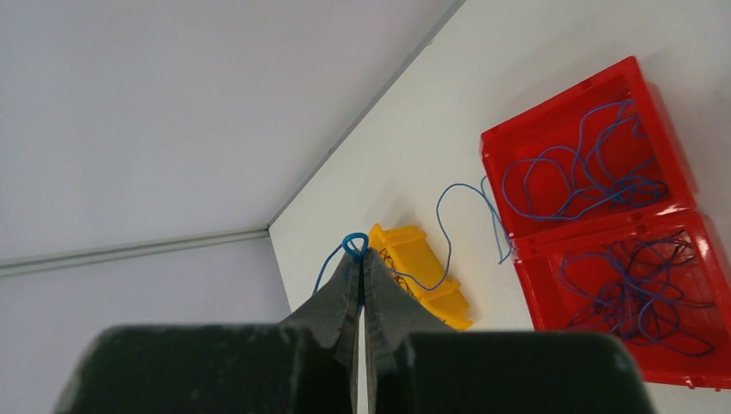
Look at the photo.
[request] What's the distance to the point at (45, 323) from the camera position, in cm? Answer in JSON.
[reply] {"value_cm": 75.0}
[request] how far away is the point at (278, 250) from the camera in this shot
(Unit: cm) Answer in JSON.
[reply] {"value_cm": 100.5}
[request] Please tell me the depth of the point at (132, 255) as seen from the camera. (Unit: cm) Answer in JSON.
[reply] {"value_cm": 88.0}
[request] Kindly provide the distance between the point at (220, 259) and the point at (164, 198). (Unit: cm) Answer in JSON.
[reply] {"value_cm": 29.1}
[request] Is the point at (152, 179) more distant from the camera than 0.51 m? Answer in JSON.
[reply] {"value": true}
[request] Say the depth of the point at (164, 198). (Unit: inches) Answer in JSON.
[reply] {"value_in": 28.8}
